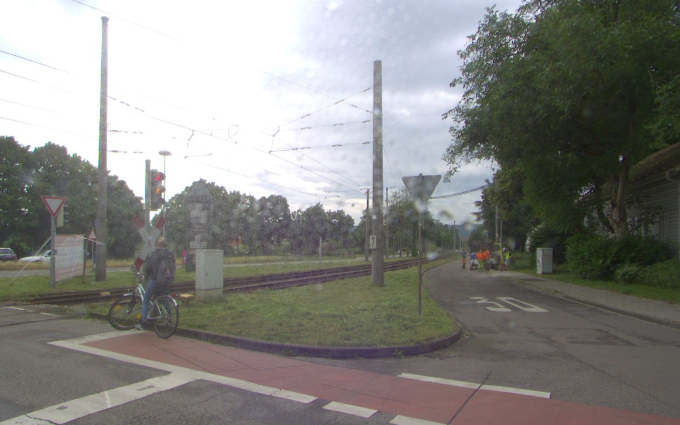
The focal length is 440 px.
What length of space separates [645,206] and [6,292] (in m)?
27.6

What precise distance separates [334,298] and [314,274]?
53.1 feet

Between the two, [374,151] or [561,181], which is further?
[561,181]

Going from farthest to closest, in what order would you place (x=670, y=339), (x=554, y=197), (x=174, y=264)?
(x=554, y=197) → (x=670, y=339) → (x=174, y=264)

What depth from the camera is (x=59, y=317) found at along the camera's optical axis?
9.32 m

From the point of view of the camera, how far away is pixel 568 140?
20806mm

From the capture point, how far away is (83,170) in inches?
2126

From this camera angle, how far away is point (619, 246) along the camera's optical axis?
2002cm

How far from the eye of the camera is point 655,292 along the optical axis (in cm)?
1539

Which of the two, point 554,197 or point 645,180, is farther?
point 554,197

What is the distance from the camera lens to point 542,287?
768 inches

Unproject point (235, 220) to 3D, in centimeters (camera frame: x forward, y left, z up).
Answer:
(7274, 1750, -130)

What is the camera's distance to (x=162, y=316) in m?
7.31

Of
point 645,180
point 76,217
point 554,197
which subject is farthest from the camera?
point 76,217

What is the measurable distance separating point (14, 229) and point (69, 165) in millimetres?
9593

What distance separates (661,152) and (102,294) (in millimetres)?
34485

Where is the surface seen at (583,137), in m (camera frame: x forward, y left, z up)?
(20.76, -10.64, 3.14)

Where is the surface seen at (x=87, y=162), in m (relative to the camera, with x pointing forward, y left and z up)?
(56.62, 33.41, 6.44)

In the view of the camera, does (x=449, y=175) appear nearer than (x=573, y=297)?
No

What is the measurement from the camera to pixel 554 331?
9177mm

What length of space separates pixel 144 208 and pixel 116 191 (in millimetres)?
4657

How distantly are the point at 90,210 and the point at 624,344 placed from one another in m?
57.4

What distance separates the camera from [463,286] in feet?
69.3
